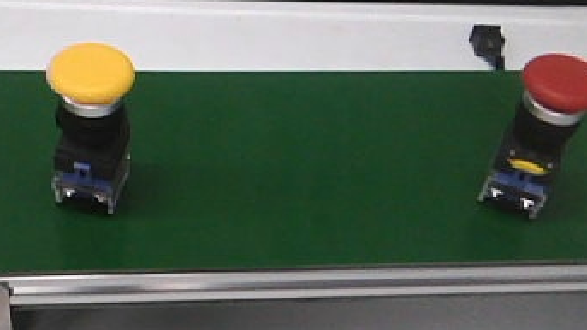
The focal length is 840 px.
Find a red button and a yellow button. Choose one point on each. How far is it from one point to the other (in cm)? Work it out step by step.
Red button: at (563, 84), depth ≈ 37.5 cm
Yellow button: at (88, 72), depth ≈ 36.1 cm
Gap across the image ≈ 21.0 cm
Depth gap = 37.5 - 36.1 = 1.4 cm
Total distance = sqrt(gap across the image^2 + depth gap^2) = sqrt(21.0^2 + 1.4^2) = 21.0 cm
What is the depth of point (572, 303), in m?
0.483
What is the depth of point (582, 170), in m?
0.451
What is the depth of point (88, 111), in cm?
36.2
